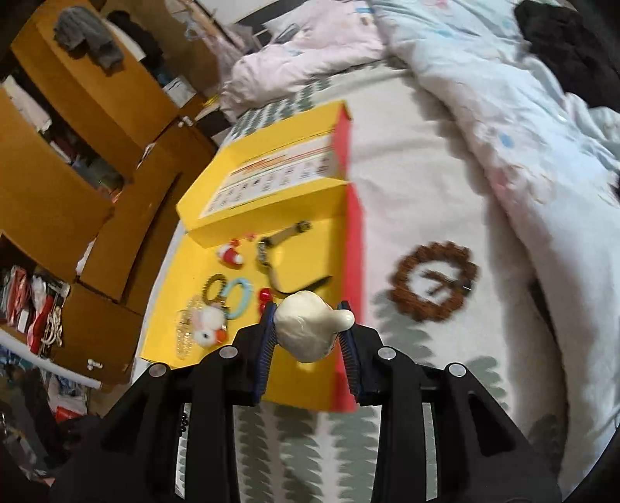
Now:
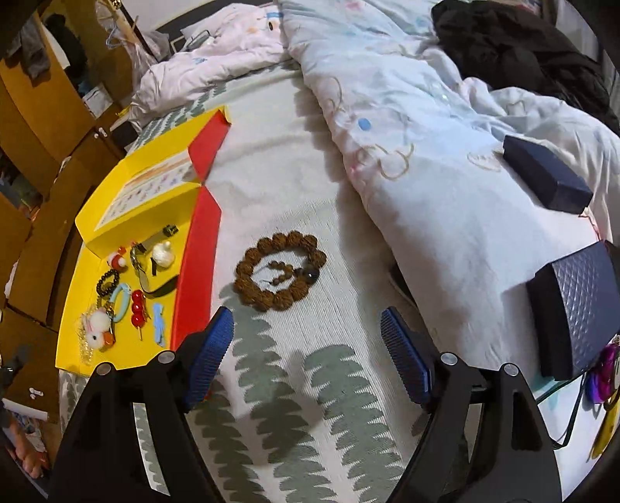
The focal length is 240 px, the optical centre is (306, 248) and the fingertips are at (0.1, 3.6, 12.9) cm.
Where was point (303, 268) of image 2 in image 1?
[458, 280]
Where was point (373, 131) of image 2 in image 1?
[515, 149]
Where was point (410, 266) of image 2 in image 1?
[557, 287]
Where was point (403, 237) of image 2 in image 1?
[554, 261]
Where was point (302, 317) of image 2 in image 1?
[457, 329]
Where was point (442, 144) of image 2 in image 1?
[573, 171]
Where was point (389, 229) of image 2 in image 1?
[540, 251]
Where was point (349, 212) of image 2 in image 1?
[495, 227]
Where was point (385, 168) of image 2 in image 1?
[534, 190]
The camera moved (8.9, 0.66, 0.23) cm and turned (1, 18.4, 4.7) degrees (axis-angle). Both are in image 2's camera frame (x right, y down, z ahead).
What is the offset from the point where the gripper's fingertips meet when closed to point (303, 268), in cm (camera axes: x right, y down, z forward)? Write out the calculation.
In image 1: (458, 280)
Lens distortion: too large to triangulate
Depth ≈ 24.4 cm
Right of the camera = (x - centre x) × depth / focal length = (303 - 306) × 24.4 / 240 = -0.3 cm
Down from the camera = (y - centre y) × depth / focal length = (268 - 248) × 24.4 / 240 = 2.0 cm
Offset = (right, down, depth) - fingertips = (-0.3, 2.0, 24.4) - (0.1, 3.6, 12.9) = (-0.4, -1.6, 11.5) cm
If I closed now, would that point be between the fingertips? no
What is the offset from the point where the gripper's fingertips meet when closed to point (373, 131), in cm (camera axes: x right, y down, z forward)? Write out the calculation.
In image 1: (515, 149)
Lens distortion: too large to triangulate
Depth ≈ 25.4 cm
Right of the camera ≈ 8.0 cm
Down from the camera ≈ -13.9 cm
Offset = (right, down, depth) - fingertips = (8.0, -13.9, 25.4) - (0.1, 3.6, 12.9) = (7.9, -17.5, 12.5) cm
If I closed now, would that point be between the fingertips? no
